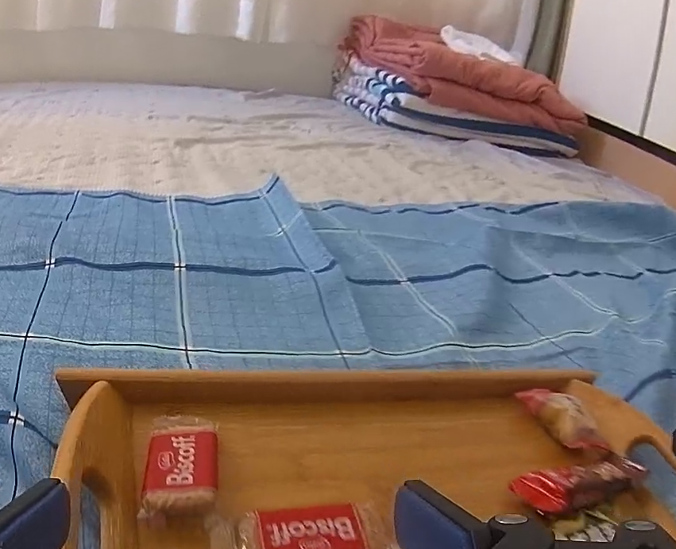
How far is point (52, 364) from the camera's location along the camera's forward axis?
1.091 ft

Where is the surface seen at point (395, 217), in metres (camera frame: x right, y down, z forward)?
(0.072, -0.071, 0.731)

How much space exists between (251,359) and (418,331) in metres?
0.15

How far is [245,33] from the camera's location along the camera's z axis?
1417mm

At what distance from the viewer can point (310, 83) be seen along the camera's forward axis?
1595 mm

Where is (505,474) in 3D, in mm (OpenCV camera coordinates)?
(101, 112, 322)

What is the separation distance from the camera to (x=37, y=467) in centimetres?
24.3

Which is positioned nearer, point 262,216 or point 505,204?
point 262,216

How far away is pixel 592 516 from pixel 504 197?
0.73 m

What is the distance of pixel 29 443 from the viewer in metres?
0.25

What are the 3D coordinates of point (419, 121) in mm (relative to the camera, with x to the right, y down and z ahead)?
(188, -344, 1299)

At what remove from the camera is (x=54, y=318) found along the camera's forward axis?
0.38m

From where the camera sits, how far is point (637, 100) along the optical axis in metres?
1.29

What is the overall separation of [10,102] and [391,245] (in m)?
0.92

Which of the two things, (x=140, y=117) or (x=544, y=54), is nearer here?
(x=140, y=117)

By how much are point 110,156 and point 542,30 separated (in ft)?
4.71

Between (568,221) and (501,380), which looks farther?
(568,221)

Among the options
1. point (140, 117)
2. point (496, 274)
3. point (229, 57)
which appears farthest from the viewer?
point (229, 57)

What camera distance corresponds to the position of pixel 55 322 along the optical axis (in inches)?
14.80

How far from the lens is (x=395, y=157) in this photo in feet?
3.44

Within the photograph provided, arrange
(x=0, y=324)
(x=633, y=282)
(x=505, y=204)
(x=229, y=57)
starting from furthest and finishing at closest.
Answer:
(x=229, y=57), (x=505, y=204), (x=633, y=282), (x=0, y=324)

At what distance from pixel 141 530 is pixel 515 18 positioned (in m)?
1.86

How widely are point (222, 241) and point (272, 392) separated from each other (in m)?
0.24
